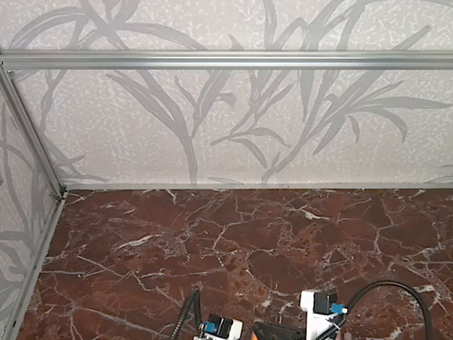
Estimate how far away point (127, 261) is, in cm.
108.4
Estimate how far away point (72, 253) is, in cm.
109.8
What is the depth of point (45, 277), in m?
1.051
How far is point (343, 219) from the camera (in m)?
1.170
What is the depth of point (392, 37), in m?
0.956
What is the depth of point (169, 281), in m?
1.049
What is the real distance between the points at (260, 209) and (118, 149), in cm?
41.8
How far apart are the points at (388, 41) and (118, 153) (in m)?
0.728
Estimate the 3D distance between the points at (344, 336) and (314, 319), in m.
0.330
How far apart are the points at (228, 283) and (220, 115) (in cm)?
42.2
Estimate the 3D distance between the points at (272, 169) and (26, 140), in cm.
64.4
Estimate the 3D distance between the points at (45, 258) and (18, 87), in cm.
41.0
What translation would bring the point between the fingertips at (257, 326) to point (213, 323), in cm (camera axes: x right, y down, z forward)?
-6.7, -2.0, -7.0
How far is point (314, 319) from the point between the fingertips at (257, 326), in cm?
11.2
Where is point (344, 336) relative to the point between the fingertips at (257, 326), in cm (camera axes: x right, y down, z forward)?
19.4, 7.3, 22.3
